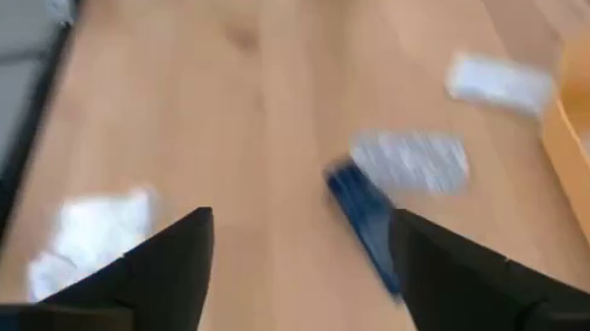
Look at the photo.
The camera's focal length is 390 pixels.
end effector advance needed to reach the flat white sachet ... 10.1in
